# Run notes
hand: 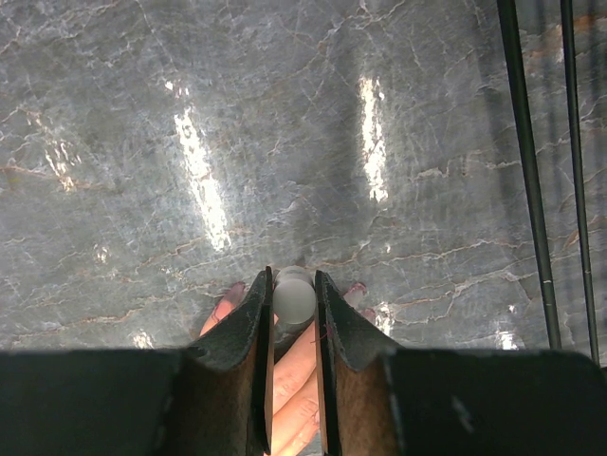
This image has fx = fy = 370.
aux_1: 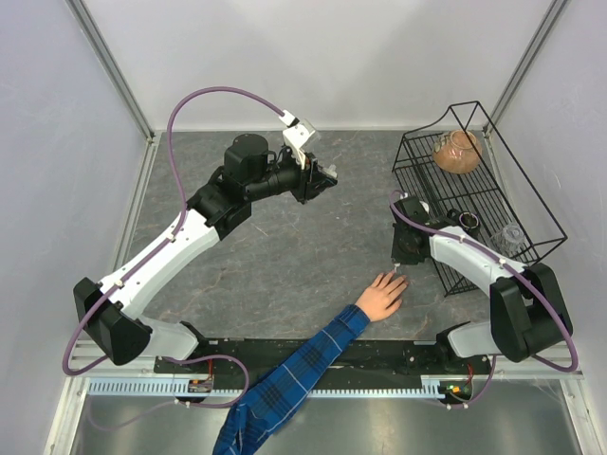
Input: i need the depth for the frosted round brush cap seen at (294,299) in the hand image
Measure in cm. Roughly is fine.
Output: 13 cm
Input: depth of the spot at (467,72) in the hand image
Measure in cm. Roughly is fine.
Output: 14 cm
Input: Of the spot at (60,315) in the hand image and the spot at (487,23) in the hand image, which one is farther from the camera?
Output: the spot at (60,315) in the hand image
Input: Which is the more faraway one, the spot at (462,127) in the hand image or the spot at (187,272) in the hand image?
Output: the spot at (187,272) in the hand image
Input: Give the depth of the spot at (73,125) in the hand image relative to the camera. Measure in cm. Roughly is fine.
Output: 16 cm
